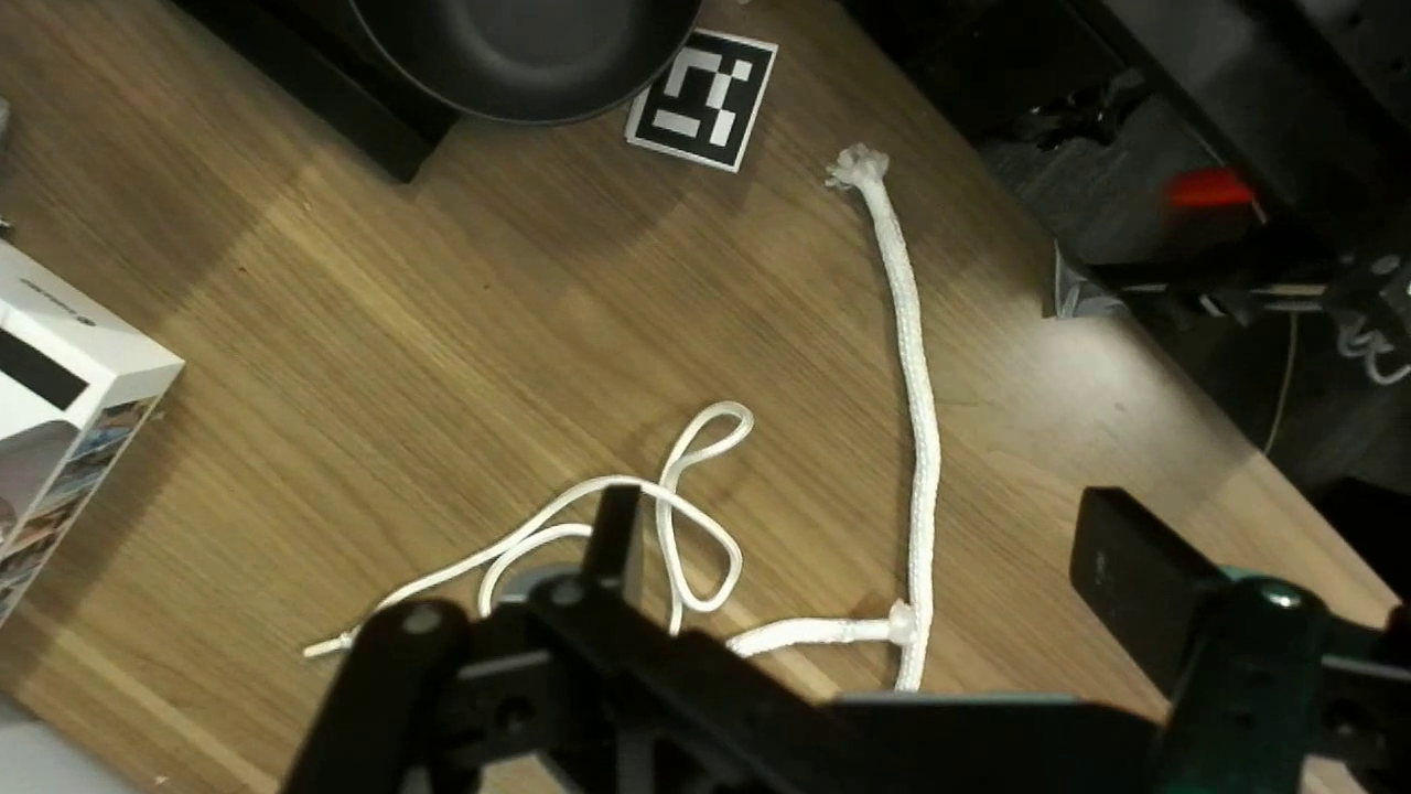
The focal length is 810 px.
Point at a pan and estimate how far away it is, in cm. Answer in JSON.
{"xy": [535, 50], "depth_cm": 42.8}
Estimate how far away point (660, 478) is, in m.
0.47
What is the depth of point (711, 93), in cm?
42.3
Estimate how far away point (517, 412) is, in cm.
46.5
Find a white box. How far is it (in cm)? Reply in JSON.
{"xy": [73, 374], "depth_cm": 39.5}
